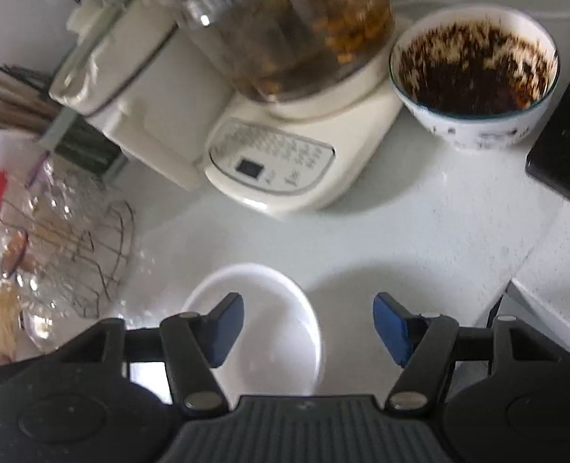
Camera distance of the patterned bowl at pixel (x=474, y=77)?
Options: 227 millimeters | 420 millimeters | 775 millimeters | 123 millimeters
227 millimeters
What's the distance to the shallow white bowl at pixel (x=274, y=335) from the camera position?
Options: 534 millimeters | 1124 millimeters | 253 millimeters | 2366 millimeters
253 millimeters
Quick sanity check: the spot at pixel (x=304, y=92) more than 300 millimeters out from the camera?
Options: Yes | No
No
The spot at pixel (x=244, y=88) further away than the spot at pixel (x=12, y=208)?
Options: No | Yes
No
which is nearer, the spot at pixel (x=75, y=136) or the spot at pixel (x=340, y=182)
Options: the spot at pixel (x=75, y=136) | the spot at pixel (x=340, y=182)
the spot at pixel (x=340, y=182)
